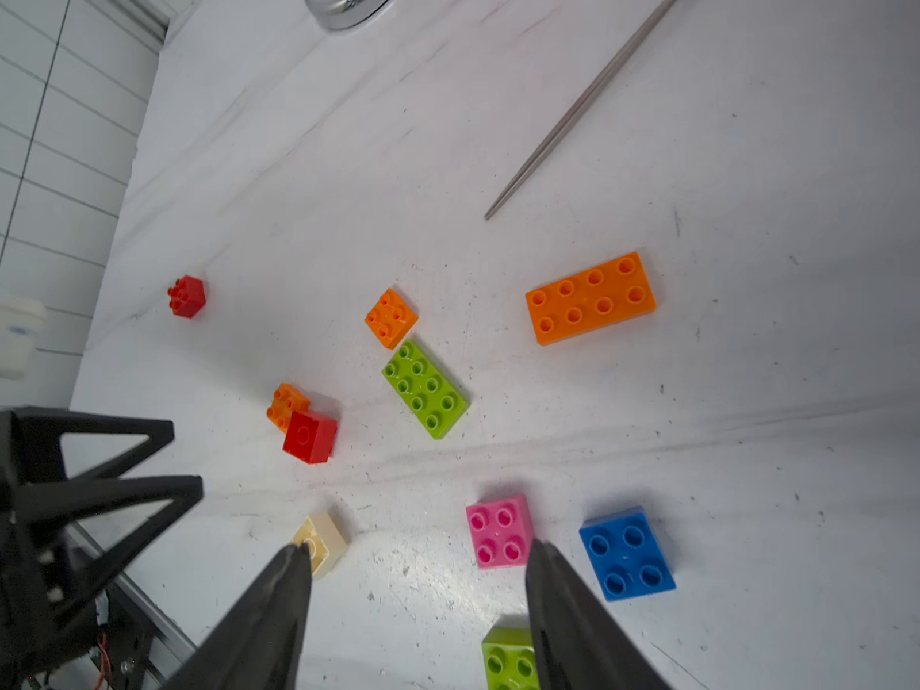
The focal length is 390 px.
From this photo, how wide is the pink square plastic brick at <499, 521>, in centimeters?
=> approximately 3.5 cm
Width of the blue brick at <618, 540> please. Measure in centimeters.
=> approximately 3.2 cm
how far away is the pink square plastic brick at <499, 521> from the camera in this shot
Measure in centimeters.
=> approximately 21.3 cm
